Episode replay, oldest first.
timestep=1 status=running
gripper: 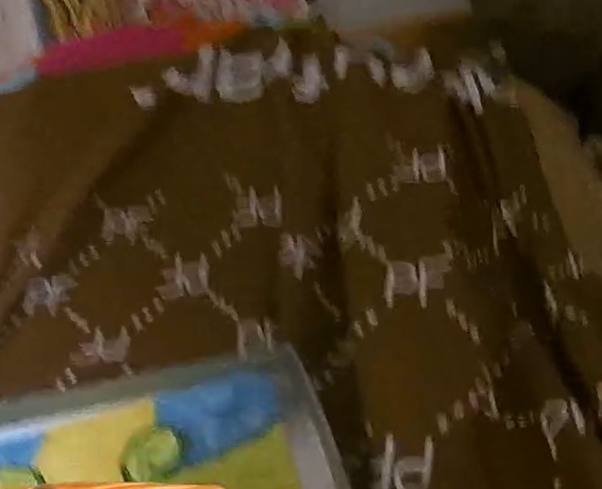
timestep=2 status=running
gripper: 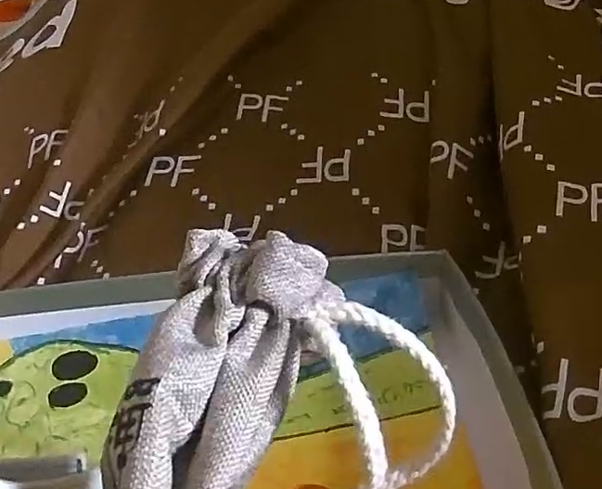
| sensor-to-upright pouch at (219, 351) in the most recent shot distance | 6 inches |
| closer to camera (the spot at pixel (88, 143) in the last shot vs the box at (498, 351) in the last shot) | The box at (498, 351) in the last shot |
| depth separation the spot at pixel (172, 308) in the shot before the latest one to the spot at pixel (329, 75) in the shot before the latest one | 5 inches |
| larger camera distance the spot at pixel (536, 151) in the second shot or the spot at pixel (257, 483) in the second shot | The spot at pixel (536, 151) in the second shot |
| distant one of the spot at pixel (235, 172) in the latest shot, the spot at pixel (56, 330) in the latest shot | The spot at pixel (235, 172) in the latest shot |
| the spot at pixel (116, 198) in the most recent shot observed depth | 17 inches |
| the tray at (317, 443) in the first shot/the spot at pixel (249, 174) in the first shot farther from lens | The spot at pixel (249, 174) in the first shot |
